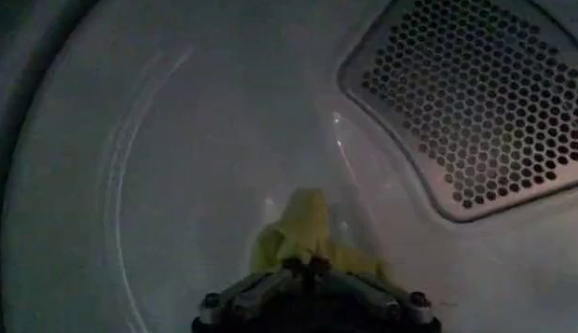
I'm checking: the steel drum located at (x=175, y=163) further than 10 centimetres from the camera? yes
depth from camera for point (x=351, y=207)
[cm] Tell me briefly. Point (x=351, y=207) has a depth from the camera of 22.4 centimetres.
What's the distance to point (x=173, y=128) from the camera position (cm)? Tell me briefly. Point (x=173, y=128) sits 22.8 centimetres from the camera.
